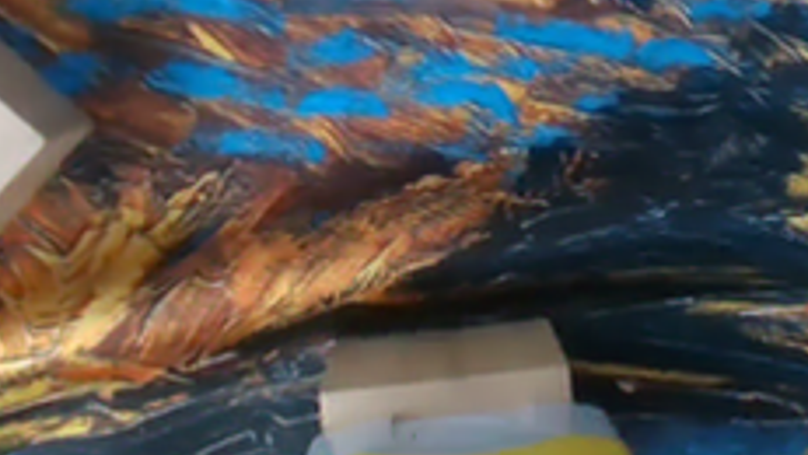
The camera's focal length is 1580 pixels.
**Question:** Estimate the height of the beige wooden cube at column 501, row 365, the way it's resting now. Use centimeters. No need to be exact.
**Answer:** It stands 6 cm high.

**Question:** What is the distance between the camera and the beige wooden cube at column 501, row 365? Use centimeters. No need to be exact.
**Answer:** The beige wooden cube at column 501, row 365 sits about 37 cm away.

